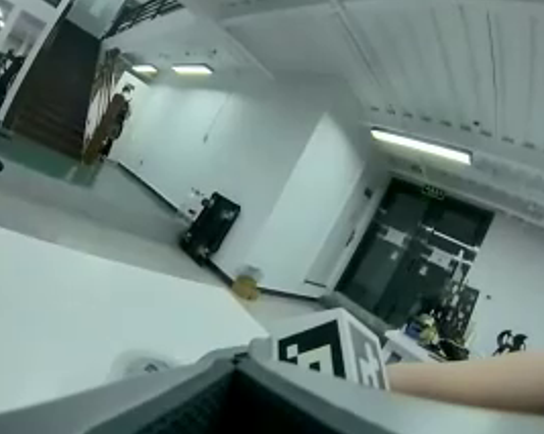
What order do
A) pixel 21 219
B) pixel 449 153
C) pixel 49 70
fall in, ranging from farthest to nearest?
pixel 49 70 → pixel 449 153 → pixel 21 219

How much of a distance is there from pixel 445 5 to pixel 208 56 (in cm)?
296.1

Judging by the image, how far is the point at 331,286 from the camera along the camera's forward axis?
4.069m

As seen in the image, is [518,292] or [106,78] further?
[106,78]

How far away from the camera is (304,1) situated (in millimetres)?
1830

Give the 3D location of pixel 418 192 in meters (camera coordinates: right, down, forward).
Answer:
(1.879, -0.306, 3.783)

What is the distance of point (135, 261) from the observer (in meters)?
2.221

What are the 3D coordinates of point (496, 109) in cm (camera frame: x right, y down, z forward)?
(168.3, -78.9, 198.7)

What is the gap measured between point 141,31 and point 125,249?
309.6cm

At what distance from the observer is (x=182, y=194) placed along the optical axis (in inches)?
139.24

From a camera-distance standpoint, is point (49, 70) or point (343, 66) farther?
point (49, 70)

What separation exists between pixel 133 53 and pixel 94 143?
1.855m

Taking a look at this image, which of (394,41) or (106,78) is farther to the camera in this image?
(106,78)

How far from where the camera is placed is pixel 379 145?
3569 mm

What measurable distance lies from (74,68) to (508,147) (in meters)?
5.369

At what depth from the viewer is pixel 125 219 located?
104.58 inches

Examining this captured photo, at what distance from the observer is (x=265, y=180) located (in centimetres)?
294.7

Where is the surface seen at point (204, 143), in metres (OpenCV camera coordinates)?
(-0.795, -0.880, 3.540)

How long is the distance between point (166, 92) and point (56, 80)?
1.633 m

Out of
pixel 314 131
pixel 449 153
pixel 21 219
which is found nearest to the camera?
pixel 21 219

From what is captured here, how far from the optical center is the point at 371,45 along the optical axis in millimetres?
2119

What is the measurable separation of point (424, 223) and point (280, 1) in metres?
2.986

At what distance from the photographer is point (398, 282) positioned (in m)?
3.669
